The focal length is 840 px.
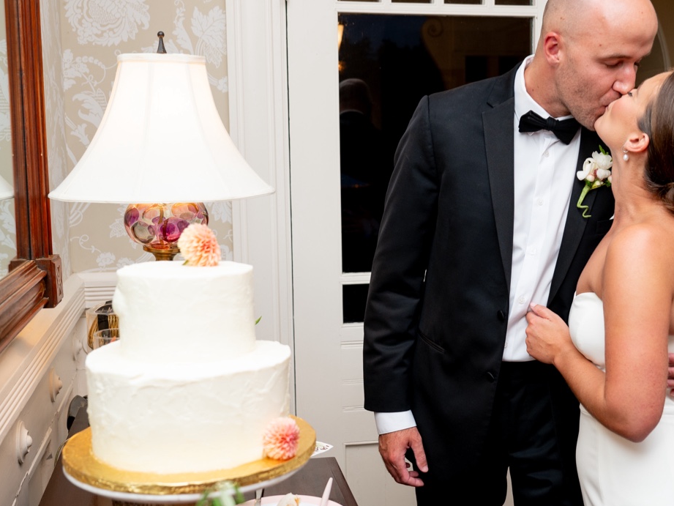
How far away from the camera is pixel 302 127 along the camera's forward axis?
265 cm

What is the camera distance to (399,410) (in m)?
1.99

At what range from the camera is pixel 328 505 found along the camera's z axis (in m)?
1.38

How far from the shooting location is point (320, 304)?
2.72 m

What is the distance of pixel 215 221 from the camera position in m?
2.61

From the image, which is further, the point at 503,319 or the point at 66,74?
the point at 66,74

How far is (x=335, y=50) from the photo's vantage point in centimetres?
265

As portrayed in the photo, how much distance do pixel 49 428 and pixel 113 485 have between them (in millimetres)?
888

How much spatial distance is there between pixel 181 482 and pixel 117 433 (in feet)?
0.39

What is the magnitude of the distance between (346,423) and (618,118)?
1.50 m

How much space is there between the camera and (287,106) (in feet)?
8.64

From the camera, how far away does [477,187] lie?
1862mm

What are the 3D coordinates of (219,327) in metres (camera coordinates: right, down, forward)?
(-0.15, 0.10, 1.09)

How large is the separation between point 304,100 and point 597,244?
1129mm

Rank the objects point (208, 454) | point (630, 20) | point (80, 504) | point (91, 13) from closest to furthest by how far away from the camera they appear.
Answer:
point (208, 454), point (80, 504), point (630, 20), point (91, 13)

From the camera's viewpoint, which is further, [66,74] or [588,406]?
[66,74]

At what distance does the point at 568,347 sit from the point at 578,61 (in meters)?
0.60

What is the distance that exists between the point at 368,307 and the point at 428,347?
7.2 inches

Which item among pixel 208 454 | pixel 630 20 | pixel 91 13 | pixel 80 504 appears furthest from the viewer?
pixel 91 13

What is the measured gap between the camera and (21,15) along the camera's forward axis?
5.92 feet

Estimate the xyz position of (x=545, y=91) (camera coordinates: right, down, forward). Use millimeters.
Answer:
(470, -364, 1878)

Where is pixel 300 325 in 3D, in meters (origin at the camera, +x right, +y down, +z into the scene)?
(-0.12, 0.23, 2.71)

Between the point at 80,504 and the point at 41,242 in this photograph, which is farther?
the point at 41,242
